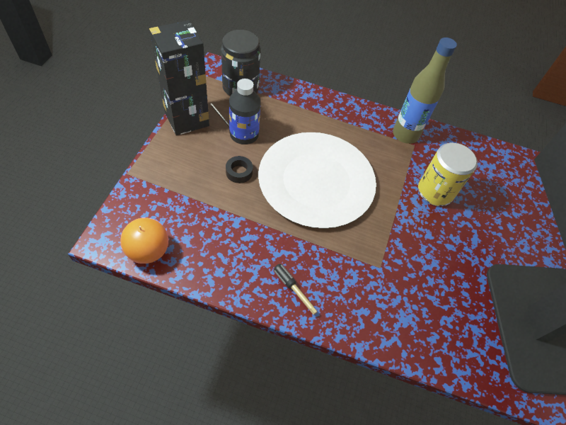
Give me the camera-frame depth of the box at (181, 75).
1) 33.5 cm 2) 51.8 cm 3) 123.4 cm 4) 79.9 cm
4
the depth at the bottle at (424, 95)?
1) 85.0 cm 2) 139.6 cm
1
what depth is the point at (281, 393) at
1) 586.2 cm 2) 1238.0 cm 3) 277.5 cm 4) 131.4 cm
4
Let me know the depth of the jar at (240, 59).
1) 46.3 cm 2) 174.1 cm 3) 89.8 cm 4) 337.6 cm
3
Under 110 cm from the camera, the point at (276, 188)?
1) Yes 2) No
1
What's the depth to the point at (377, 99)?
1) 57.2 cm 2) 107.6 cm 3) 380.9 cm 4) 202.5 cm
4
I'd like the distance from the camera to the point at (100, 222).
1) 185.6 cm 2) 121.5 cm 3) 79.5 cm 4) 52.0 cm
3
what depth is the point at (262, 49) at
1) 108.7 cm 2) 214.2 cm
2
